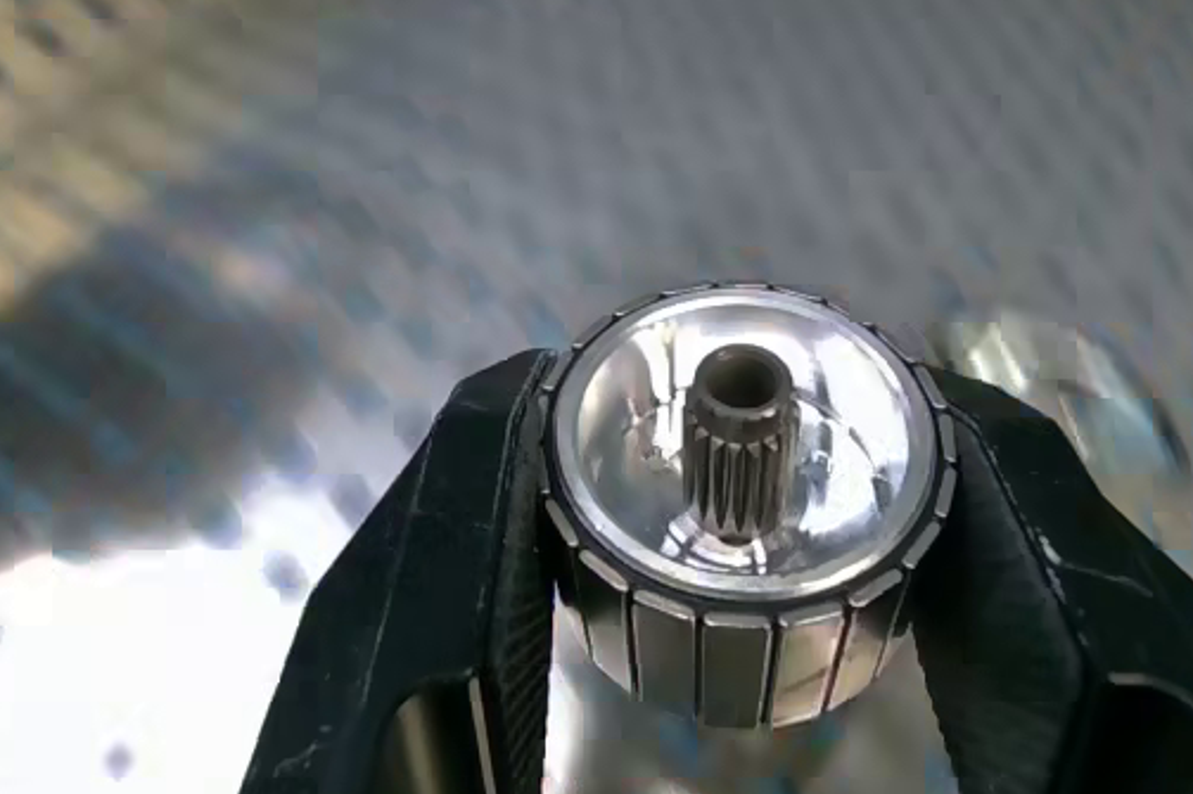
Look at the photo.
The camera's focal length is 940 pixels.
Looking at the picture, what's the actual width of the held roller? Approx. 33 mm.
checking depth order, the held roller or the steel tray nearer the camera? The held roller.
